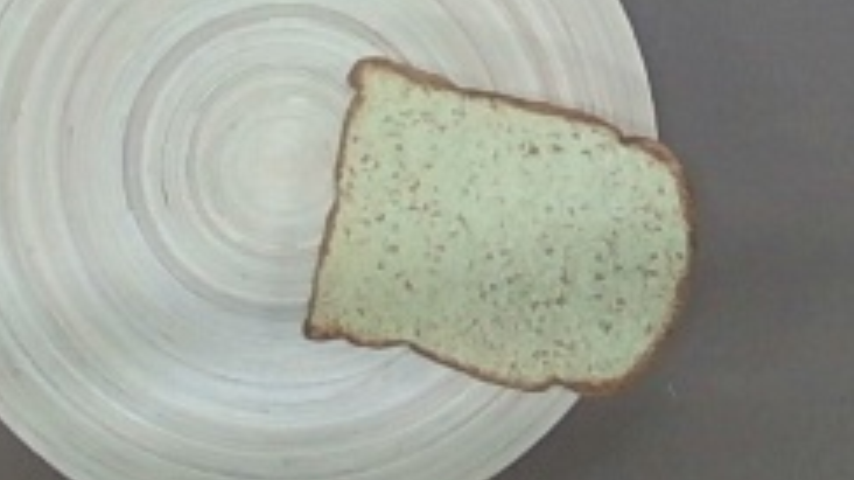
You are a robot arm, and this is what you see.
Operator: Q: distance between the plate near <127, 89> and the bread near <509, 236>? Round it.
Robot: Looks like 17 centimetres.
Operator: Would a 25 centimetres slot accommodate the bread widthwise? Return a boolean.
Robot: true
